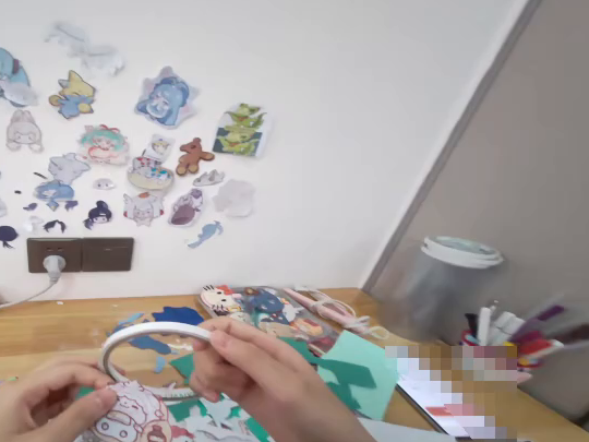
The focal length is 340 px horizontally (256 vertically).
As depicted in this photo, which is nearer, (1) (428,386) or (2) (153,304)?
(2) (153,304)

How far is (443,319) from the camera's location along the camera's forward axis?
753 mm

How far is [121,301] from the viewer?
0.568 meters

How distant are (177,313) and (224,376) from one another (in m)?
0.415

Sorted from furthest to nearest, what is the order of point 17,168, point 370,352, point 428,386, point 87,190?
point 428,386, point 370,352, point 87,190, point 17,168

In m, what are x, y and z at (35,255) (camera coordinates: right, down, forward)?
(-0.384, 0.072, 0.436)

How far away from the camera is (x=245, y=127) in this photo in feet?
1.757

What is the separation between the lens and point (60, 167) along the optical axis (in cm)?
40.2

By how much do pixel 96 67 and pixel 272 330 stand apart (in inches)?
21.86

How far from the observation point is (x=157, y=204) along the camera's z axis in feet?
1.696

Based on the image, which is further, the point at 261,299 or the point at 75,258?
the point at 261,299

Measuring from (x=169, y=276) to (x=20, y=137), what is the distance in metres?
0.397

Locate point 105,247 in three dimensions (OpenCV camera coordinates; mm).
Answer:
(-295, 58, 503)

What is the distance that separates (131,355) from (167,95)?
48.2cm

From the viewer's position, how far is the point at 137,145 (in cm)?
45.3

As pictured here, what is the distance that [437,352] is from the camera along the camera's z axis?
0.666 m

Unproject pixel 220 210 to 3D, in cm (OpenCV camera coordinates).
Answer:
(-11.9, -2.5, 59.1)

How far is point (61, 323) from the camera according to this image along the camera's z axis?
18.00 inches

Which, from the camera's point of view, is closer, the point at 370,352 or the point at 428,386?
the point at 370,352

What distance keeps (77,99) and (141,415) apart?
1.473ft

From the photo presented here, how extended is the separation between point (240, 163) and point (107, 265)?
1.038 feet

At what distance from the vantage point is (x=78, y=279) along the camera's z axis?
507 mm

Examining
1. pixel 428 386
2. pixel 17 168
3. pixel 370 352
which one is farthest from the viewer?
pixel 428 386
